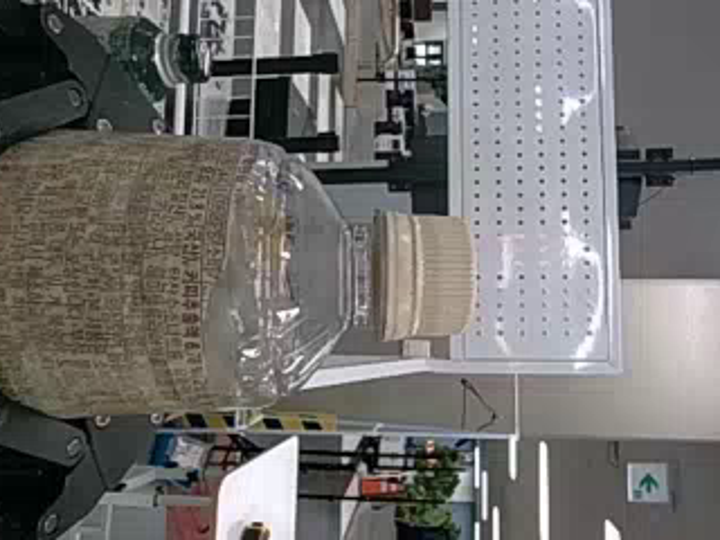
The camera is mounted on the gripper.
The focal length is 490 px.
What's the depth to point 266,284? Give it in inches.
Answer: About 3.7 inches.
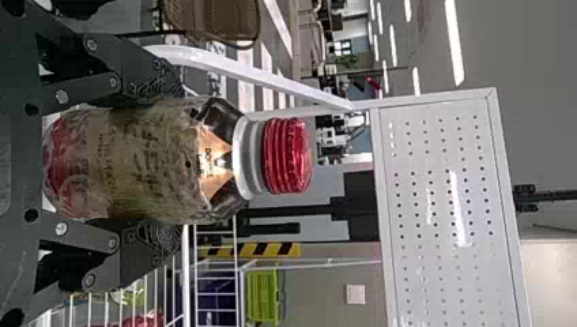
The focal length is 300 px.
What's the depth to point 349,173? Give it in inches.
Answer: About 59.2 inches.
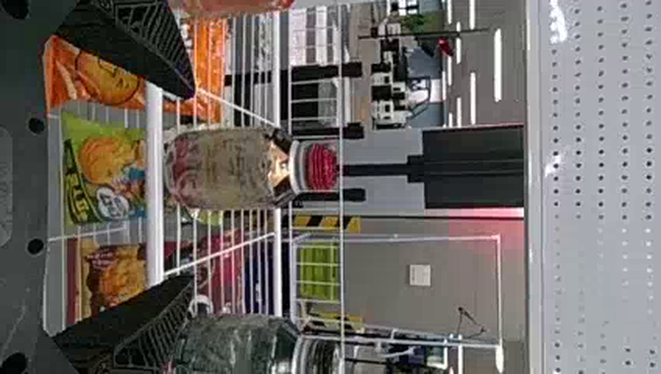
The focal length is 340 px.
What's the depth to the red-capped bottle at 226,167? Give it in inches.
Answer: About 9.7 inches.
